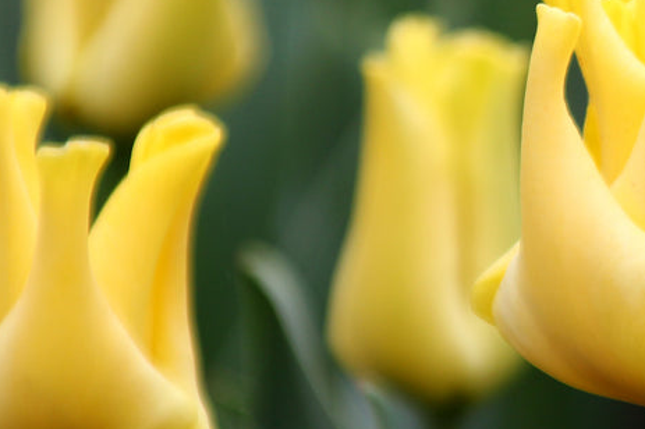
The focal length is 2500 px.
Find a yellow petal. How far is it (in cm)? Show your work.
Position in the image: (583, 256)
Edges: (538, 9), (624, 399)
Size in pixels = √((624 − 538)² + (399 − 9)²) = 399 px
True size ≈ 5.1 cm
Distance from the camera = focal length × true size / size in pixels = 2500 × 5.1 / 399 = 32.0 cm
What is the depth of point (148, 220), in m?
0.343
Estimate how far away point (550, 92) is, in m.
0.317
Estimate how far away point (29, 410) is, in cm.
33.6
